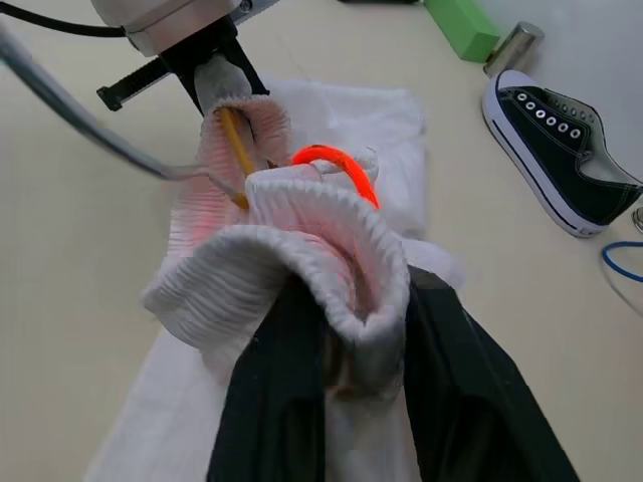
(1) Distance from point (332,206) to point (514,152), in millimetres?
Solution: 501 mm
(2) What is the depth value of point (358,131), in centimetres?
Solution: 40.4 cm
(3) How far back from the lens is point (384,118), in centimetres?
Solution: 42.7 cm
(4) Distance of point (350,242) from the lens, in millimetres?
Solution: 78 mm
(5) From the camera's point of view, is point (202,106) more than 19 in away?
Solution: no
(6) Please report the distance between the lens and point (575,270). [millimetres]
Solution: 422 mm
